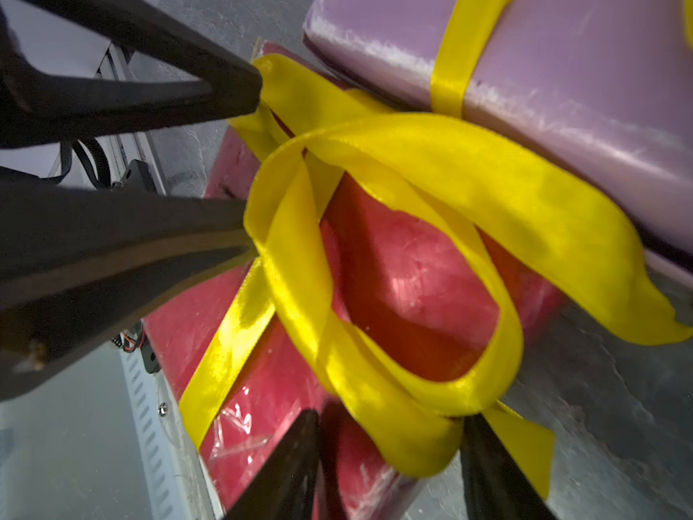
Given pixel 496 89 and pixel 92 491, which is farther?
pixel 92 491

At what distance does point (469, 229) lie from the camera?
78 mm

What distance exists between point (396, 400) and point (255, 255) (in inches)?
2.38

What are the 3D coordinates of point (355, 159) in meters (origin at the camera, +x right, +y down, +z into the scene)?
(0.003, -0.027, 0.092)

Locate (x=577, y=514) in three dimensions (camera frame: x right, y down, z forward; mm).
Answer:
(86, 88, 113)

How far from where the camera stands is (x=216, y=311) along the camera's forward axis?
0.432ft

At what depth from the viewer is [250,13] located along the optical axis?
27.6 cm

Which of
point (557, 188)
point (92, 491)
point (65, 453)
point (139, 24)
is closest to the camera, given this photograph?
point (557, 188)

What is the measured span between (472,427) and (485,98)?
0.077 meters

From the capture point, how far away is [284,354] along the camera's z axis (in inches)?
4.26

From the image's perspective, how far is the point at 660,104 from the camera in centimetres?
5.1

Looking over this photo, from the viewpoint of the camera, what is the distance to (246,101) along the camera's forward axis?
111 mm

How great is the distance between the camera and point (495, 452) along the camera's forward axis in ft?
0.239

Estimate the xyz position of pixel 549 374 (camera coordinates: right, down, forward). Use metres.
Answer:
(0.082, 0.043, 0.122)

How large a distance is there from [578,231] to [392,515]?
3.21 inches

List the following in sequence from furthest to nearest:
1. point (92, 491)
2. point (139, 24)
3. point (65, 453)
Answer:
point (65, 453), point (92, 491), point (139, 24)

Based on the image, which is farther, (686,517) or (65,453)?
(65,453)

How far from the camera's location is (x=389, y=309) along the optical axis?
8.8 centimetres

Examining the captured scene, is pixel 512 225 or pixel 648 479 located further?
pixel 648 479

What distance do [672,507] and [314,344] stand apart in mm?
130

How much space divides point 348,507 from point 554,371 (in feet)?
0.299

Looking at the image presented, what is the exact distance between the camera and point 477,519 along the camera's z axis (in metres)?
0.077

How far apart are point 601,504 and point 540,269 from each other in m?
0.103
